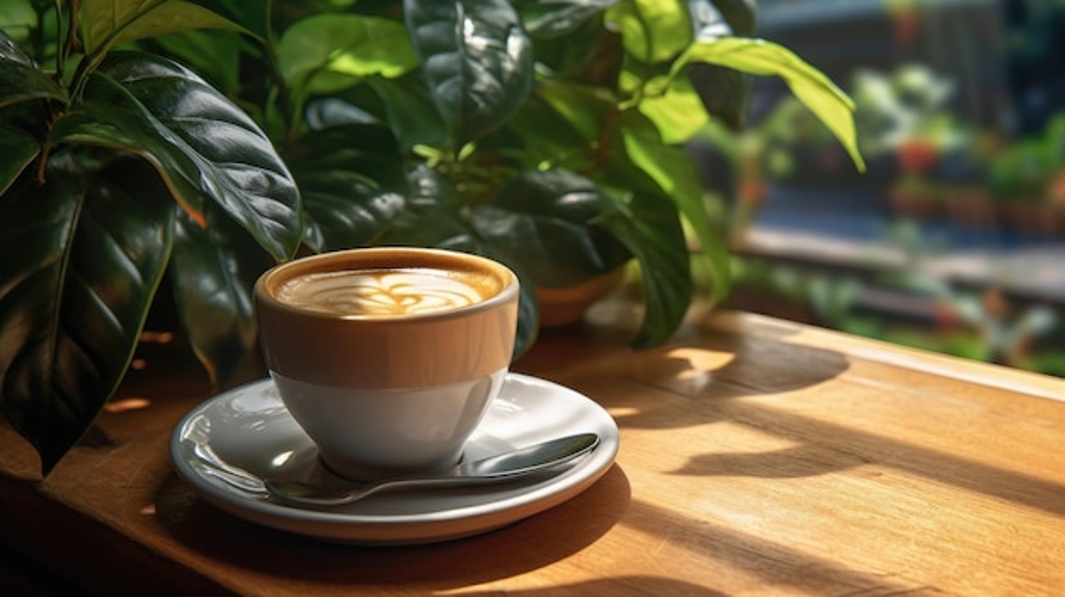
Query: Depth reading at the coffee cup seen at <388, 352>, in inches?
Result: The coffee cup seen at <388, 352> is at a depth of 25.3in.
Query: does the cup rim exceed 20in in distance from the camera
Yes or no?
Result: yes
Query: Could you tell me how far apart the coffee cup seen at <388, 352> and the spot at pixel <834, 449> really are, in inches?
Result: Taking depth into account, the coffee cup seen at <388, 352> and the spot at pixel <834, 449> are 7.5in apart.
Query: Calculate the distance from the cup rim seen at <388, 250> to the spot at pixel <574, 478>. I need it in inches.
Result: The vector from the cup rim seen at <388, 250> to the spot at pixel <574, 478> has a length of 4.7in.
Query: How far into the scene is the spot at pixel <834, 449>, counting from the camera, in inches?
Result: The picture puts the spot at pixel <834, 449> at a depth of 29.1in.
